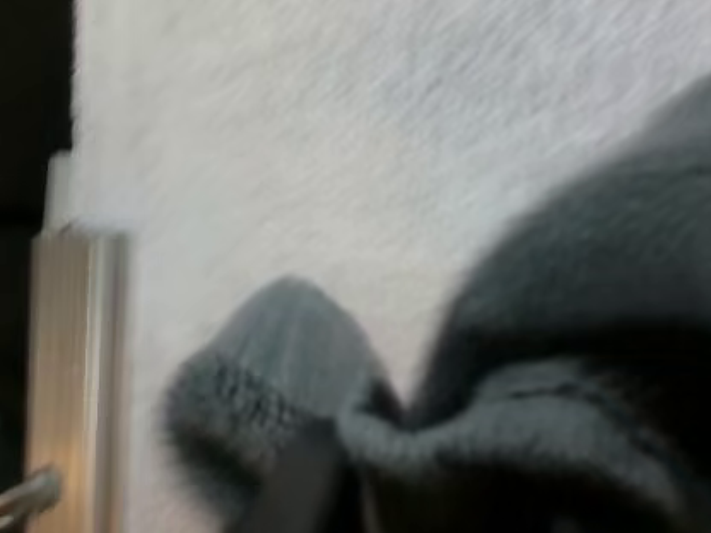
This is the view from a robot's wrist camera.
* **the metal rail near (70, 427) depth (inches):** 18.4
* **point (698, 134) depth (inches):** 8.8
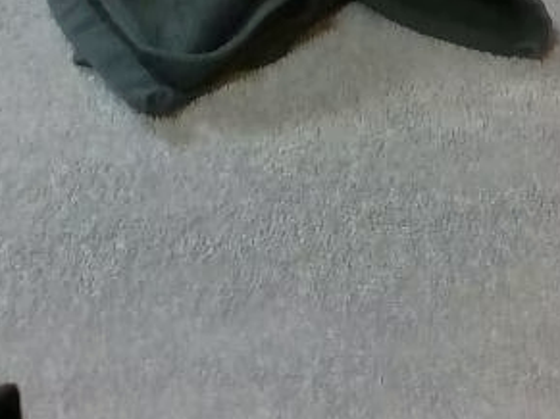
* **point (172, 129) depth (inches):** 19.0
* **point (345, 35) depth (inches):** 19.9
